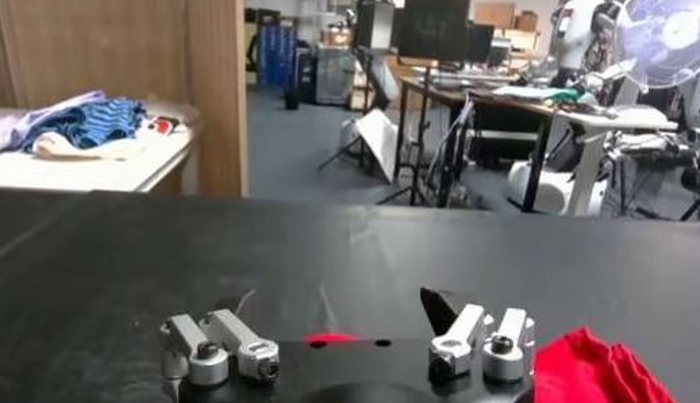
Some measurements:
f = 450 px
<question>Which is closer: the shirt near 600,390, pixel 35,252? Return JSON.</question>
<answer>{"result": "shirt near 600,390"}</answer>
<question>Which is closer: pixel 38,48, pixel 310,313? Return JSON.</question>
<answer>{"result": "pixel 310,313"}</answer>
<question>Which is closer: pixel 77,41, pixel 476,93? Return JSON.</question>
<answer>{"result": "pixel 77,41"}</answer>
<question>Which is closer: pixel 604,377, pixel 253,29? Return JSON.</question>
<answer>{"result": "pixel 604,377"}</answer>
